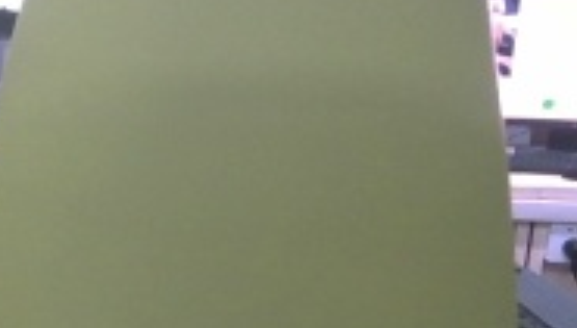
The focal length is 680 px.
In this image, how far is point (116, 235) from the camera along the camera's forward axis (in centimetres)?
5.8

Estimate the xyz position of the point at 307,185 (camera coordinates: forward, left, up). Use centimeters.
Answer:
(6.1, -0.1, -0.2)

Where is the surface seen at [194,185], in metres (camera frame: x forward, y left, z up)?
(0.059, 0.008, -0.002)

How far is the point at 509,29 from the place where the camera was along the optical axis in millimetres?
1796

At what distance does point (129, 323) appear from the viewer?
0.056 metres

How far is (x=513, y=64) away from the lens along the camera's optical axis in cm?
180.1

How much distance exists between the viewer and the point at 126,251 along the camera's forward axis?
0.057m

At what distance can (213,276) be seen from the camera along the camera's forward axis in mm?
58

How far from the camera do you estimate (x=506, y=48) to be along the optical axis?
1.801 m

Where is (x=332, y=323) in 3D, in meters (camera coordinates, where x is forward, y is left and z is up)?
(0.059, -0.004, -0.014)

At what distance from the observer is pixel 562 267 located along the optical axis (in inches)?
58.23

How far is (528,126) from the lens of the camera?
5.942ft
